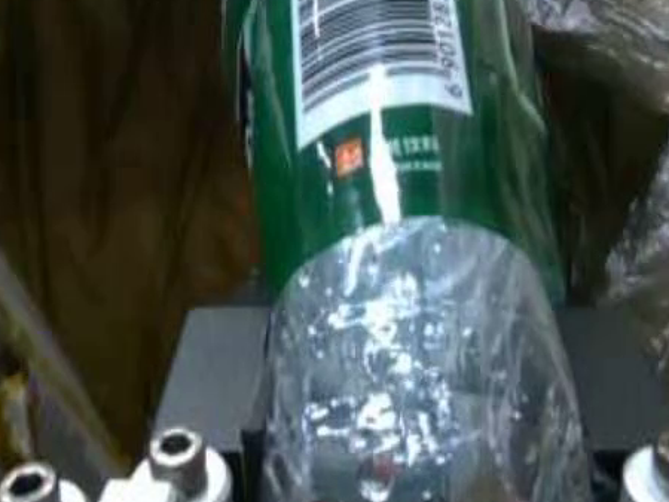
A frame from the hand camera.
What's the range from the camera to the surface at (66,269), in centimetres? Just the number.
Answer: 27.0
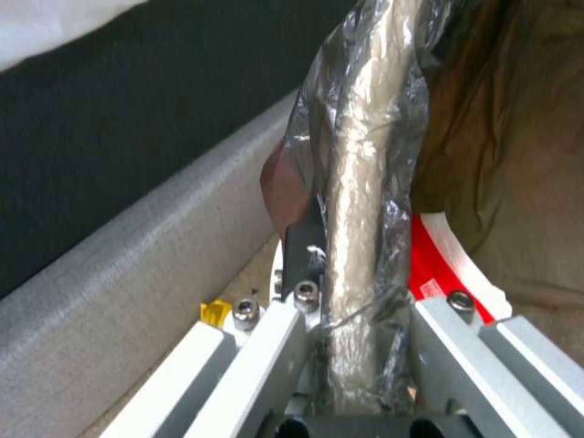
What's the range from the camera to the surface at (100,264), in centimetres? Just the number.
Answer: 27.6
